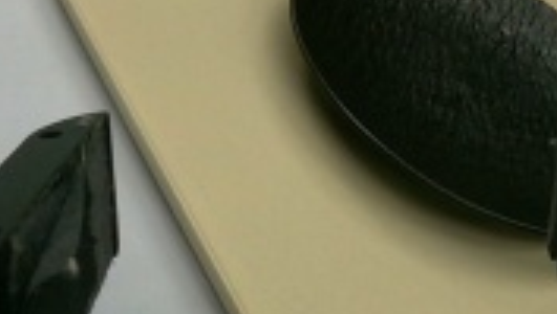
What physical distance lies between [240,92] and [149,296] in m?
0.111

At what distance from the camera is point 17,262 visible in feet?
0.218

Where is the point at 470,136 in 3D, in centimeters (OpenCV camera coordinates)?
(9.0, -1.0, 32.1)

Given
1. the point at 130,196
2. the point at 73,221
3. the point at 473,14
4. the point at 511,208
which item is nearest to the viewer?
the point at 73,221

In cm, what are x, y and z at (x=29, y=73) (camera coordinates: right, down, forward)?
(-9.9, -3.3, 27.1)

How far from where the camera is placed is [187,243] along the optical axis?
0.248m

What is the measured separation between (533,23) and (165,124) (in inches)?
9.54

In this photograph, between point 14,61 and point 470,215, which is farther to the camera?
point 470,215

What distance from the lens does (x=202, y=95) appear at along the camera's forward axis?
0.972 ft

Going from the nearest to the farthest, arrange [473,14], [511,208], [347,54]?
[511,208] < [347,54] < [473,14]

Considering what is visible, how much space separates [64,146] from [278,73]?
0.247m

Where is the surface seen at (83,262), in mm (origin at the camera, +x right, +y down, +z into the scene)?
(-24, 13, 84)

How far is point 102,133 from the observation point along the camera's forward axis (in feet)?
0.305

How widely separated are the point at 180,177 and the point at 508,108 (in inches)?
7.06

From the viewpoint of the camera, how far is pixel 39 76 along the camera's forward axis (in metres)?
0.272

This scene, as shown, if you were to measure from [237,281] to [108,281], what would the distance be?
0.044 meters

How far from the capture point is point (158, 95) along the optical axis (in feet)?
0.941

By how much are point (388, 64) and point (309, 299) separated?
137 millimetres

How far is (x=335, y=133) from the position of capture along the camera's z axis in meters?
0.312

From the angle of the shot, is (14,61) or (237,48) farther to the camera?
(237,48)

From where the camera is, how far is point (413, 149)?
29.6 cm

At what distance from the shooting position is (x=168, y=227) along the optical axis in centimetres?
24.9

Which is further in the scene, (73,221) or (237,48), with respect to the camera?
(237,48)
